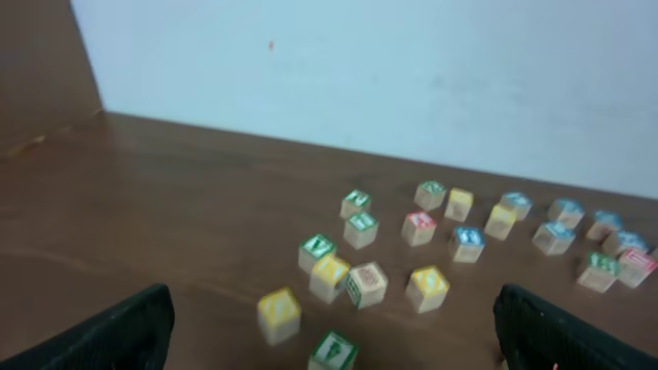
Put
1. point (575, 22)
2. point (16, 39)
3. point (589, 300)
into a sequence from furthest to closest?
1. point (16, 39)
2. point (575, 22)
3. point (589, 300)

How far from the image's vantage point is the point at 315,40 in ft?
1.74

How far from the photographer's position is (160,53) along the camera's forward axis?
58.3 cm

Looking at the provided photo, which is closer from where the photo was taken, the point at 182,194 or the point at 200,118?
the point at 182,194

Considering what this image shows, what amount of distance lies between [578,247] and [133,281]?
0.56 meters

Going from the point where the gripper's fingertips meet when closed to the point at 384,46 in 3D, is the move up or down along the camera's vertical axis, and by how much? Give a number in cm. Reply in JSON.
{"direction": "up", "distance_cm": 24.9}

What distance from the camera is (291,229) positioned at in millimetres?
436

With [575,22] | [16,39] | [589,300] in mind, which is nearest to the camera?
[589,300]

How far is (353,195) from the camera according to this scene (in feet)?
1.50

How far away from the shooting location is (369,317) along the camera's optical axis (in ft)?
1.11

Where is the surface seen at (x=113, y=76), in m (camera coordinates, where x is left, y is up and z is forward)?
(0.410, 0.205, 0.622)

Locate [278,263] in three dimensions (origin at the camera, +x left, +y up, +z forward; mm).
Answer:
(62, -90, 386)

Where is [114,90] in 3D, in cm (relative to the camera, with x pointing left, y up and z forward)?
(41.8, 18.2, 63.8)

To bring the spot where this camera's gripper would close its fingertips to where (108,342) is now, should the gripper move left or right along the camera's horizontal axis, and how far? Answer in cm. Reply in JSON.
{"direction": "left", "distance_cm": 4.7}

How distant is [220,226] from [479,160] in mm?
453

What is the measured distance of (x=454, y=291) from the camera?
37.6 centimetres

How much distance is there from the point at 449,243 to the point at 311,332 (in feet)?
0.70

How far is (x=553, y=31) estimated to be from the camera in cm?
47.1

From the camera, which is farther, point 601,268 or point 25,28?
point 25,28

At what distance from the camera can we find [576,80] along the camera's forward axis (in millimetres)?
501

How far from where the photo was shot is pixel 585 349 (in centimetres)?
6.1

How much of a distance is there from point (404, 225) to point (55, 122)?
614 millimetres

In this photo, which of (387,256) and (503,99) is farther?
(503,99)

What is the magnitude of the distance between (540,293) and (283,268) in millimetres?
299

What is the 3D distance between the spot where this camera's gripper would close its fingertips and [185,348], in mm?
263

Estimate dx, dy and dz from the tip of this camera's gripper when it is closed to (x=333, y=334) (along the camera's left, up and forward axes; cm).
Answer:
(-0.3, -9.5, 19.3)

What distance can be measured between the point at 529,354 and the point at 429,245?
36.8 cm
